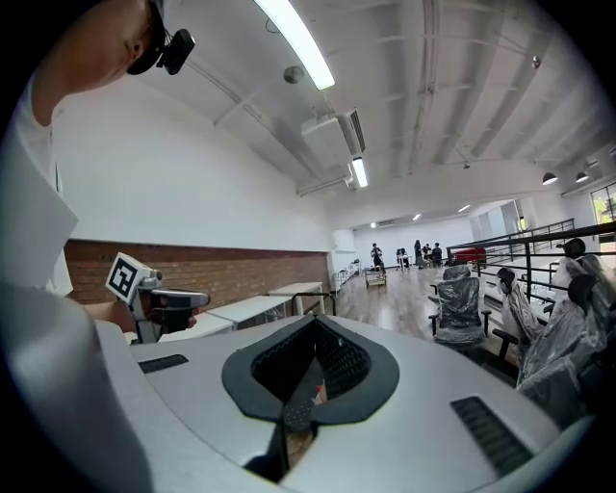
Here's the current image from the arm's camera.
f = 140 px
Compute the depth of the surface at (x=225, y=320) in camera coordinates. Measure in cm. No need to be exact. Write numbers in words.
One hundred one centimetres

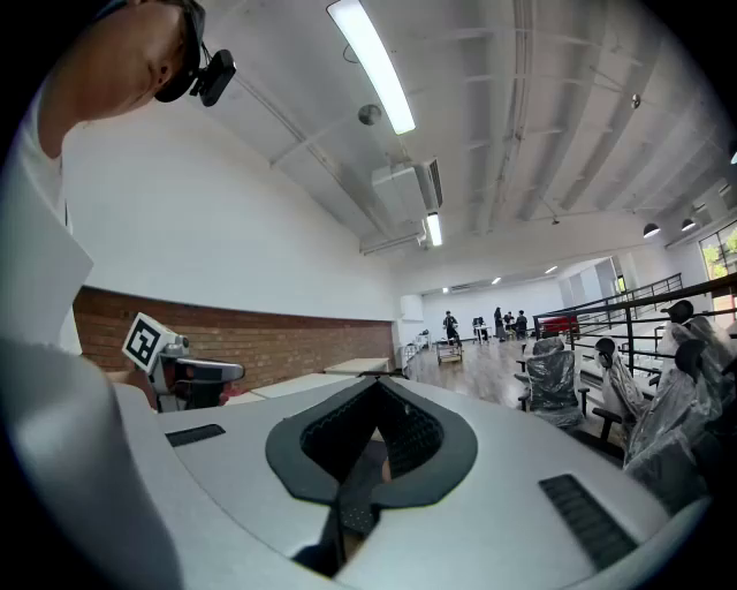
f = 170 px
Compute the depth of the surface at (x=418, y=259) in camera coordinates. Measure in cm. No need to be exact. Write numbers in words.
Four hundred sixty-seven centimetres

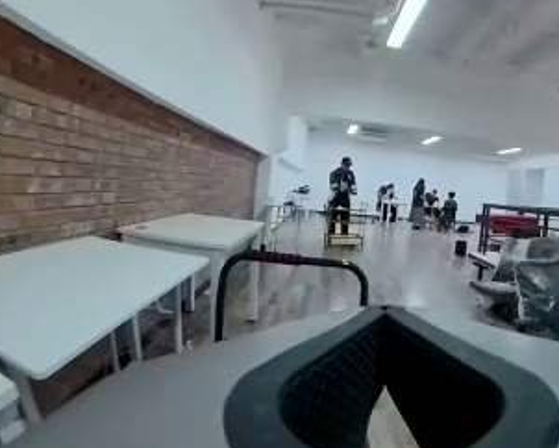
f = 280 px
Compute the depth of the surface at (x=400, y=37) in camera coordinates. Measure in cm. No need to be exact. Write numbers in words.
Two hundred forty centimetres

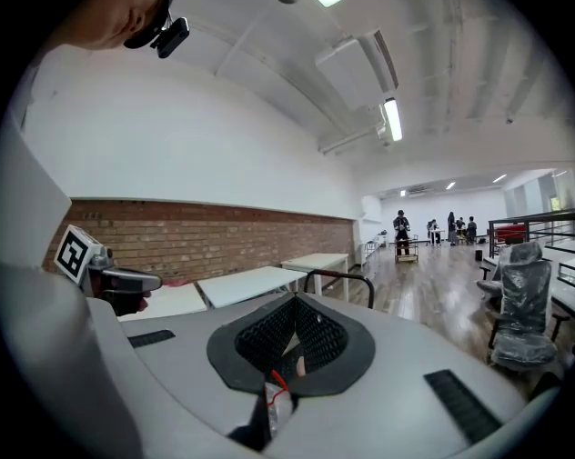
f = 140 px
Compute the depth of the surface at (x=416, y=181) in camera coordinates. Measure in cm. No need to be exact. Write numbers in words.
Two hundred forty-two centimetres

